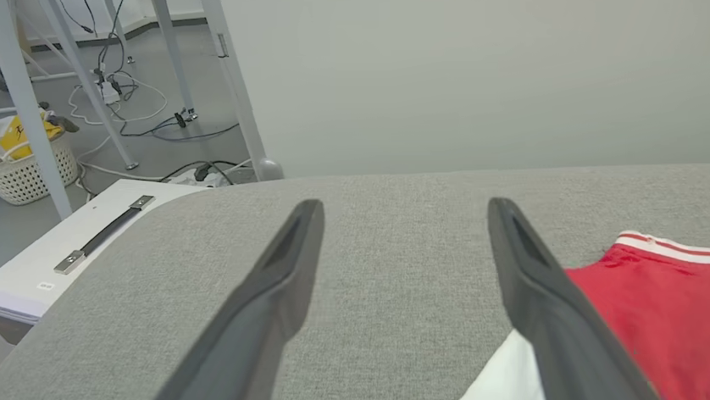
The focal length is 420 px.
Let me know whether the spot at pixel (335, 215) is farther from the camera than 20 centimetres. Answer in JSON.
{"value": true}

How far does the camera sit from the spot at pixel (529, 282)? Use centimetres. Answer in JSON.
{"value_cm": 7.6}

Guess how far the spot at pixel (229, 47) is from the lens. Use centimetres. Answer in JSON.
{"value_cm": 61.2}

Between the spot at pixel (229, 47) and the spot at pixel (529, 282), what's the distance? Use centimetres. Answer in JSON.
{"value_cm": 62.6}

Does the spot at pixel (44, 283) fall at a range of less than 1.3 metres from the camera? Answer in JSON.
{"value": true}

